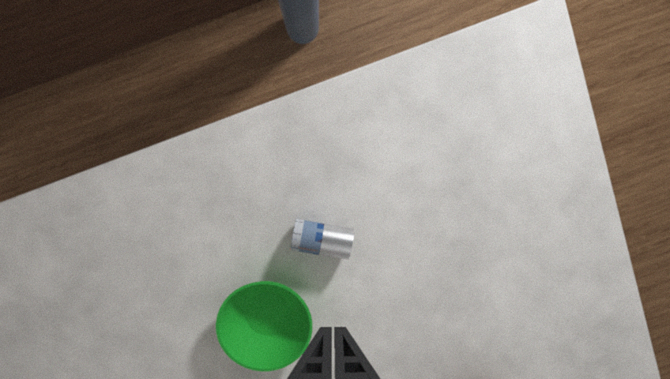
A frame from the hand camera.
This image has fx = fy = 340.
Q: Left or right: which way must the jaws travel to line up with the surface at (557, 171)?
A: right
Q: How far must I push the gripper forward so the fingertips line up with the battery?
A: 8.7 inches
Q: Is my hand nearer to the surface at (541, 293) or to the bowl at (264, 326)?
A: the bowl
Q: What is the lateral distance, with direction, from the gripper tips to the battery?
A: 0.4 inches to the left
Q: How far must the jaws travel forward to reach the level of the surface at (502, 106)?
A: 10.4 inches
Q: How far sideways must you move the gripper to be aligned with the surface at (502, 106)?
A: 7.2 inches to the right
Q: For alignment with the surface at (557, 171), how much vertical motion in the tool frame does the gripper need?
A: 1.0 inches up
